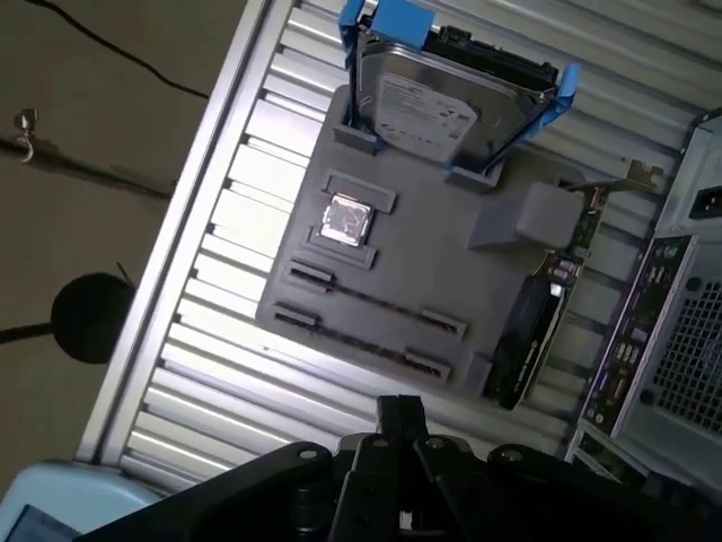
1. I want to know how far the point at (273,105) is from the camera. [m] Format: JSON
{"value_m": 0.364}
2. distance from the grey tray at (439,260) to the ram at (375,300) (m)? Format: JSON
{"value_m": 0.061}
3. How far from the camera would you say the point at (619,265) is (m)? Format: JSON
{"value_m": 0.369}
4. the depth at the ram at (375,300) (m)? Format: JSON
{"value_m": 0.360}
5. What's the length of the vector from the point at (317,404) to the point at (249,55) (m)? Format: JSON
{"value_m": 0.295}
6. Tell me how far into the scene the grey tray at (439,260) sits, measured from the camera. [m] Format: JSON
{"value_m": 0.360}
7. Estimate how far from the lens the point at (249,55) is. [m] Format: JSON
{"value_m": 0.369}
